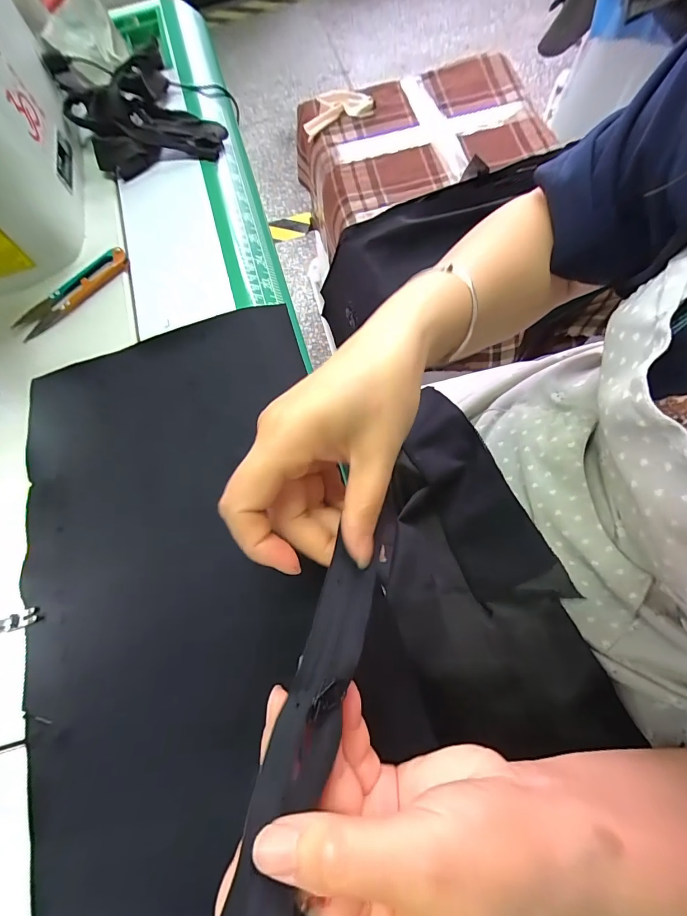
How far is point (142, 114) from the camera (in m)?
0.33
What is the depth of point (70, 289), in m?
0.30
